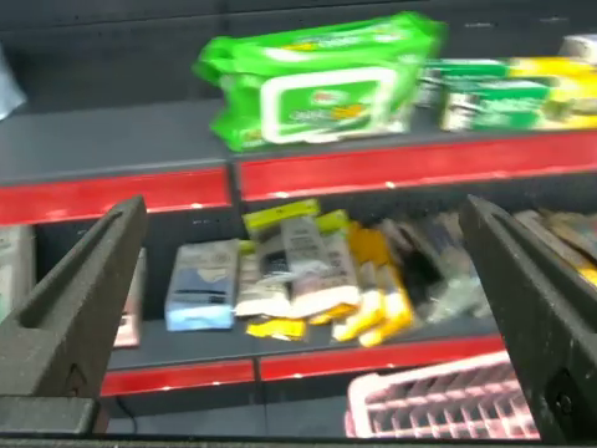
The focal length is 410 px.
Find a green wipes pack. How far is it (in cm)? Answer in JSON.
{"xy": [316, 82], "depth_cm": 34.4}
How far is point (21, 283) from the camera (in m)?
0.741
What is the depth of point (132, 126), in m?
0.470
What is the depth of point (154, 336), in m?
0.736
